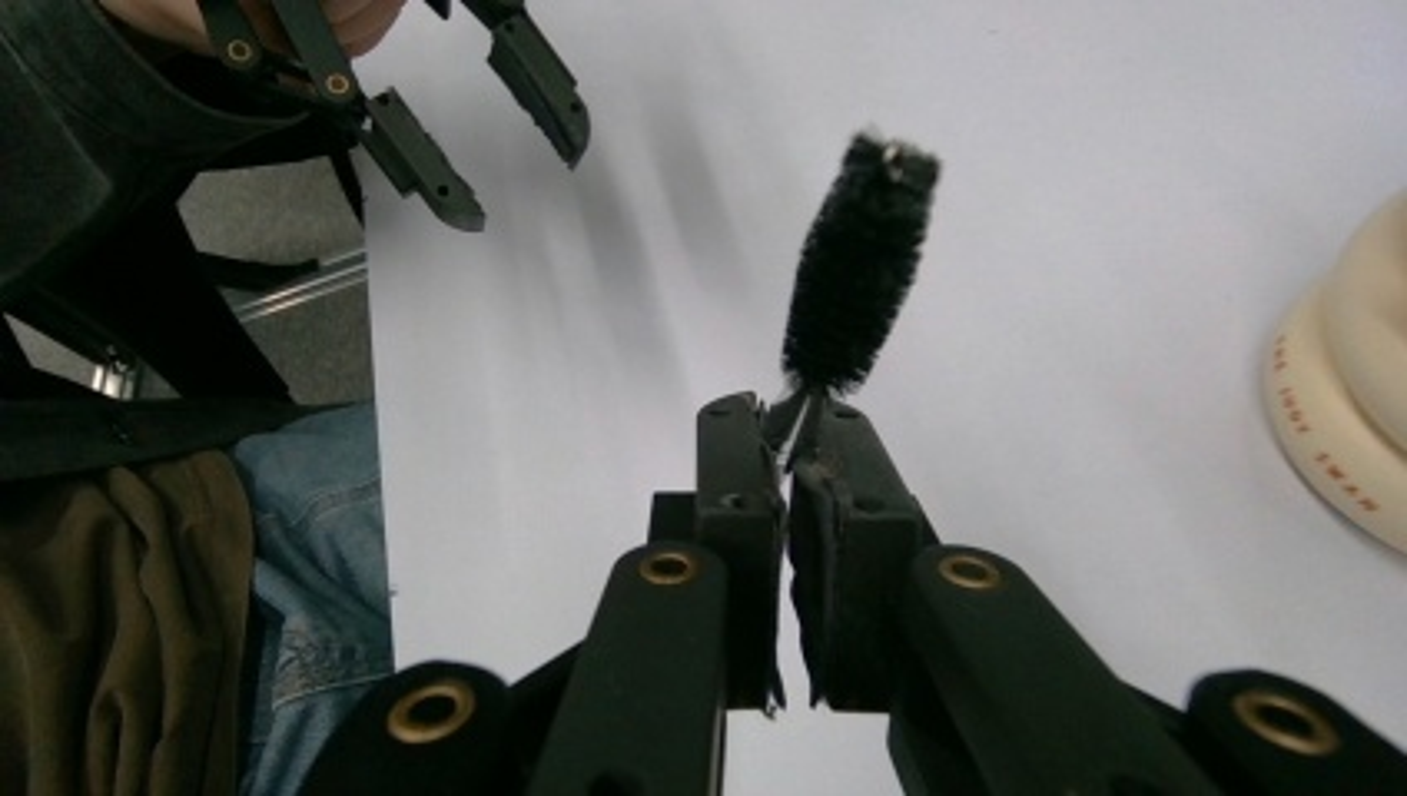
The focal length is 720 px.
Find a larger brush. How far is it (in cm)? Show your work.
Pixel: (857, 270)
Opposite edges: (795, 284), (891, 322)
Apparent size = sqrt((891 - 795)^2 + (322 - 284)^2) = 103 px
True size ≈ 1.1 cm
Distance from the camera = focal length * true size / apparent size = 720 * 1.1 / 103 = 7.7 cm
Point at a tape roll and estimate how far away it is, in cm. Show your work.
Pixel: (1345, 456)
Opposite edges: (1287, 456), (1364, 417)
Apparent size = sqrt((1364 - 1287)^2 + (456 - 417)^2) = 86 px
True size ≈ 2.2 cm
Distance from the camera = focal length * true size / apparent size = 720 * 2.2 / 86 = 18.4 cm
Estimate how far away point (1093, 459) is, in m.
0.220
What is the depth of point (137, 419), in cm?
40.0
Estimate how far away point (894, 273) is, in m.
0.074
